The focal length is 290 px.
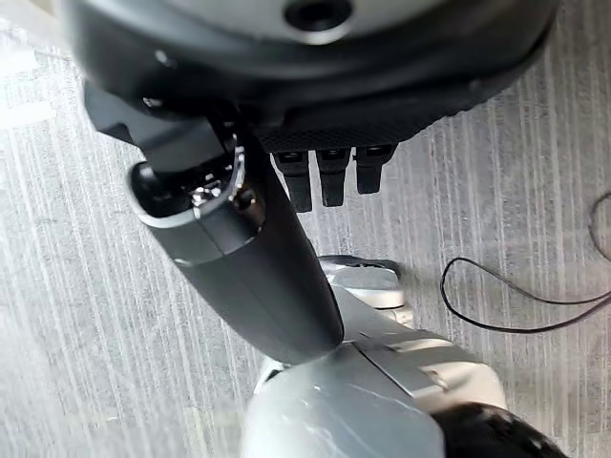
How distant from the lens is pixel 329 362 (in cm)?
11.1

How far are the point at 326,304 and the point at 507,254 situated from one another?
2.173 feet

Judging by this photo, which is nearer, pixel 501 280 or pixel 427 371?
pixel 427 371

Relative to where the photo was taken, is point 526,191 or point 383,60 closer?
point 383,60

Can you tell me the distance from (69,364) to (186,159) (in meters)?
1.001

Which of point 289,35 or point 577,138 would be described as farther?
point 577,138

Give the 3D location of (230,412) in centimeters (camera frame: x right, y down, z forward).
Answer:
(-18.7, 44.1, 72.9)

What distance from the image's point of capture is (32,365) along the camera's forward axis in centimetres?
78.6

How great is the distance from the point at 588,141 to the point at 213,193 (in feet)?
2.578

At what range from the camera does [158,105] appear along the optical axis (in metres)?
0.053

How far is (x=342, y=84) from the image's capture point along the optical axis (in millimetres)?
53

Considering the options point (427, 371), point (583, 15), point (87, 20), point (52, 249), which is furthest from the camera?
point (52, 249)

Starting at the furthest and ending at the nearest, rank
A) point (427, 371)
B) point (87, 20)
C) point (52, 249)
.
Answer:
point (52, 249) → point (427, 371) → point (87, 20)

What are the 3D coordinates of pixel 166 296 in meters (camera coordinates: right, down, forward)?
(-0.341, 0.142, 0.712)

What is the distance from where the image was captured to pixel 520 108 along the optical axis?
56.9 centimetres

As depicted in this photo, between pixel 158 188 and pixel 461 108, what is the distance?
70 mm

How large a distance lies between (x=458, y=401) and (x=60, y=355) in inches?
39.68

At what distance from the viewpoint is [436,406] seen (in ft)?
0.334

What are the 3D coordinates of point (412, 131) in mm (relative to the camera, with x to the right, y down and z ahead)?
(29, -28, 76)

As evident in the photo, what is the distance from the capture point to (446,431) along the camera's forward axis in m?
0.099

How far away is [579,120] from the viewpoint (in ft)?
1.826

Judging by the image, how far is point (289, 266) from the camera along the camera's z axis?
0.261 ft

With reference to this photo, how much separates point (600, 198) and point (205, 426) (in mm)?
1034
